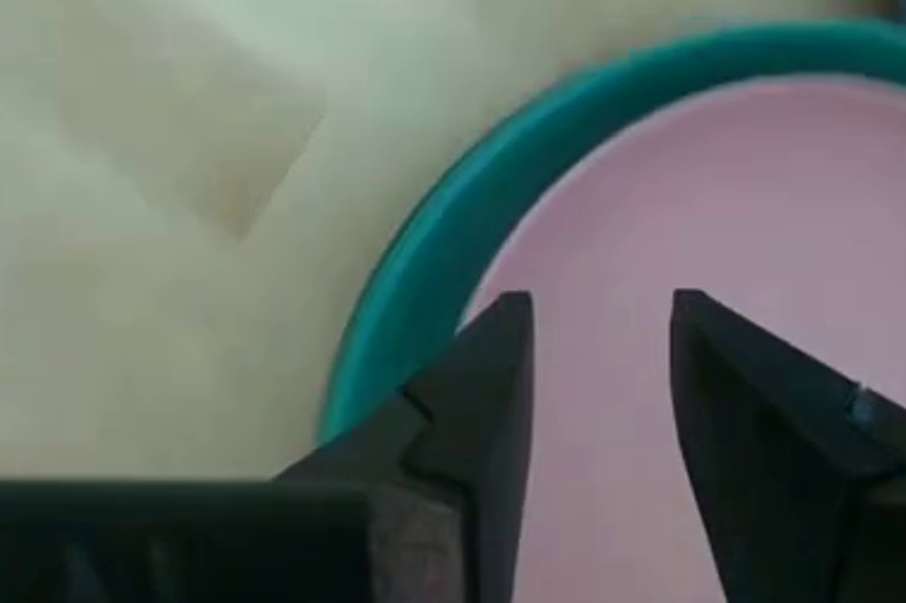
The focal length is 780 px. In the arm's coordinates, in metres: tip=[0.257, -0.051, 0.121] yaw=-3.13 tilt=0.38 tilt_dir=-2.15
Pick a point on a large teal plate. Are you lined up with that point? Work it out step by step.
Large teal plate: pixel (404, 323)
Spot straight below the gripper: (486, 242)
Offset right in the picture ≈ -0.021 m
Offset up in the picture ≈ -0.020 m
Picture right, in the arm's axes = (cos(yaw), sin(yaw)) = (cos(-3.13), sin(-3.13)) = (-1.000, -0.012)
Picture up, in the arm's axes = (-sin(yaw), cos(yaw)) = (0.012, -1.000)
Move = offset right * picture right + offset up * picture up = -0.021 * (-1.000, -0.012) + (-0.020) * (0.012, -1.000) = (0.021, 0.020) m
Goal = tip + move = (0.257, -0.051) + (0.021, 0.020) = (0.278, -0.031) m
Distance to move = sqrt(0.021^2 + 0.020^2) = 0.029 m
Lined up (within 0.02 m)? 0.029 >= 0.02, so no
